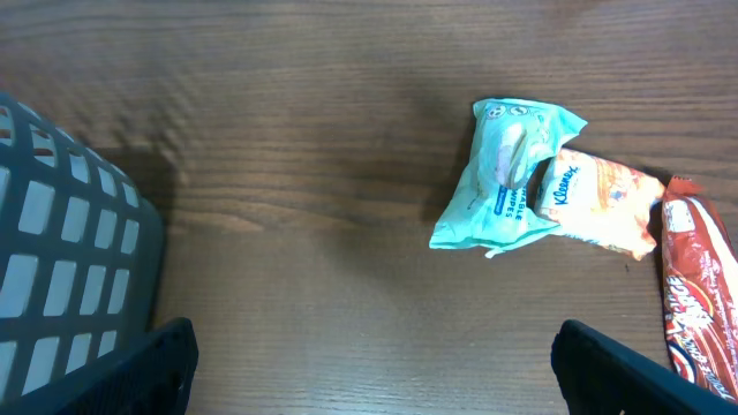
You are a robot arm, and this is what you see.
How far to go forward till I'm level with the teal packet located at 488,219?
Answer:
Roughly 13.0cm ahead of the tips.
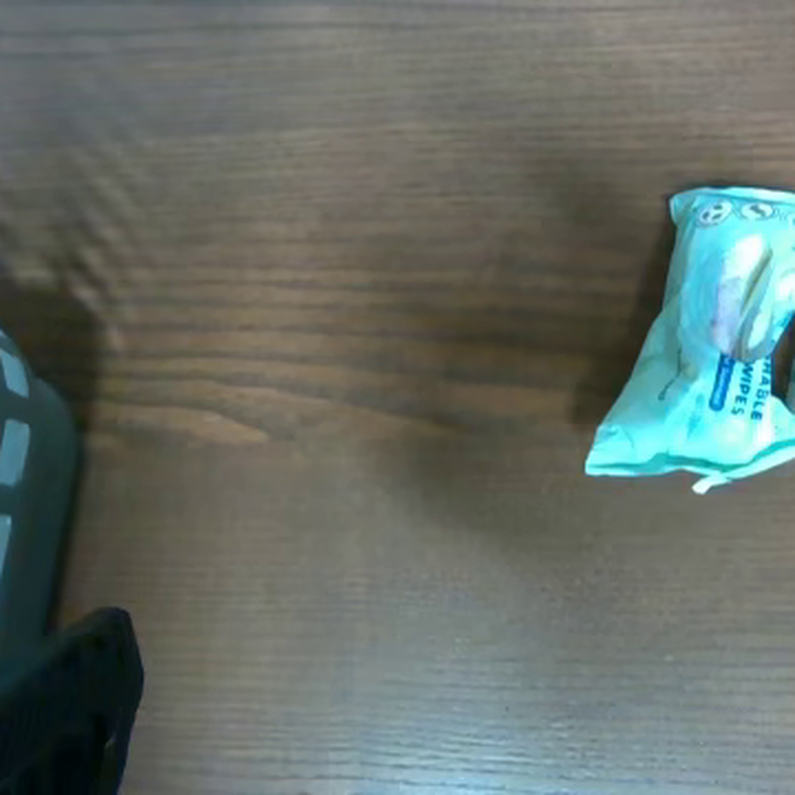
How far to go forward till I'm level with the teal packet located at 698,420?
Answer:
Roughly 13.0cm ahead of the tips.
